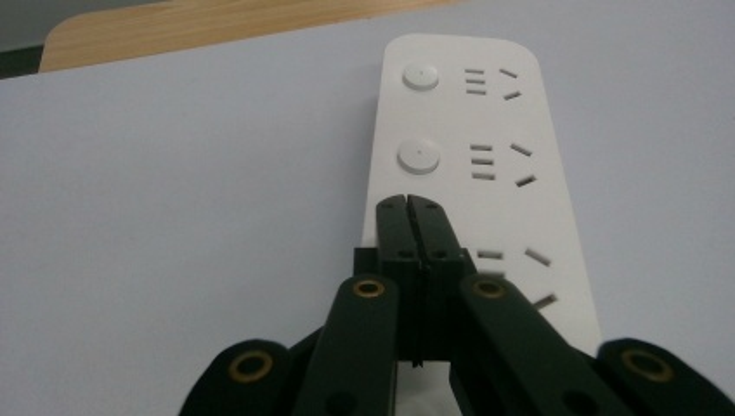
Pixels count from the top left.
As the crow flies, the power strip at (494, 174) to the point at (590, 200) is 6 centimetres.
Of the point at (274, 136) and the power strip at (494, 174), the more distant from the viewpoint is the point at (274, 136).
Seen from the camera, the point at (104, 191) lies further off than the point at (465, 247) by about 5 centimetres.
Relative to the camera, the point at (590, 200) sits at a depth of 16 centimetres.
From the lens, the point at (468, 91) is about 15 centimetres away.
Taking depth into account, the point at (612, 229) and the point at (104, 191) are 22 centimetres apart.
The point at (612, 229) is at a depth of 15 centimetres.
By my estimate, the point at (42, 193) is 16 centimetres from the camera.
